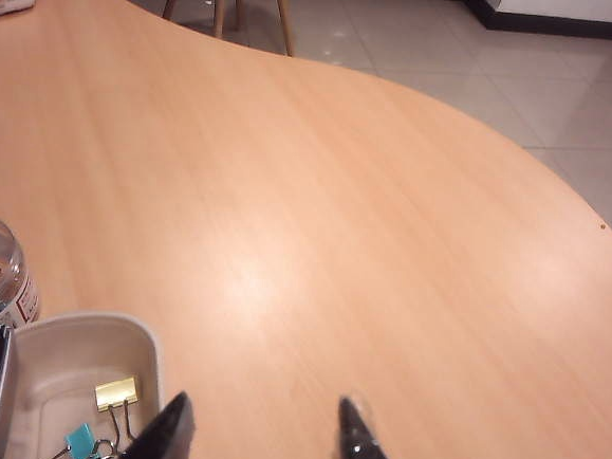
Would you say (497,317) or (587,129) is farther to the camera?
(587,129)

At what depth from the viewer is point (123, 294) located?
408 mm

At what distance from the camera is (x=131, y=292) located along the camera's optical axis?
0.410m

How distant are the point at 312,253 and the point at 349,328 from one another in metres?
0.088

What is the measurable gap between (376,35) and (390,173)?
91.47 inches

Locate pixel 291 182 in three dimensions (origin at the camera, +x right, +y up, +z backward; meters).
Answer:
(-0.017, 0.053, -0.542)

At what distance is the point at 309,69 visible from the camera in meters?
0.729

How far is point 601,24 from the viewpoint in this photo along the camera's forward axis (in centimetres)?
295.9

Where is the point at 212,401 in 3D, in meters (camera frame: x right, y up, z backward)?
(-0.068, -0.126, -0.358)

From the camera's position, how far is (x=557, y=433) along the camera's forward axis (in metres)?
0.383

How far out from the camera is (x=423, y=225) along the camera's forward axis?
525mm

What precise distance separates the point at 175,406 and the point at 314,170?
19.07 inches

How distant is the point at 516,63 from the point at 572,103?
405 millimetres

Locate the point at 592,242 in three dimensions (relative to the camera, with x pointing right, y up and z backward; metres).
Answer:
(0.325, -0.015, -0.549)

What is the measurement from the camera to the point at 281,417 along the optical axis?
0.358 meters

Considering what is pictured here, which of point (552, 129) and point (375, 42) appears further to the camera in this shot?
point (375, 42)

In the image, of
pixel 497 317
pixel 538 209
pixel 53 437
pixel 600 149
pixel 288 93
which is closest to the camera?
pixel 53 437

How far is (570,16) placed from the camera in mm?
2899

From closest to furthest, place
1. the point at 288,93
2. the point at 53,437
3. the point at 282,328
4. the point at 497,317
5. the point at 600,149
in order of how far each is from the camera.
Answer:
the point at 53,437
the point at 282,328
the point at 497,317
the point at 288,93
the point at 600,149

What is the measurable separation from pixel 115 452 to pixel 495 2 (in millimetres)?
3209

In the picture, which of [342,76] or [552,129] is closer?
[342,76]

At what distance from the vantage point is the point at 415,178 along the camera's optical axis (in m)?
0.582

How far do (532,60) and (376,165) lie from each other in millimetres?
2560
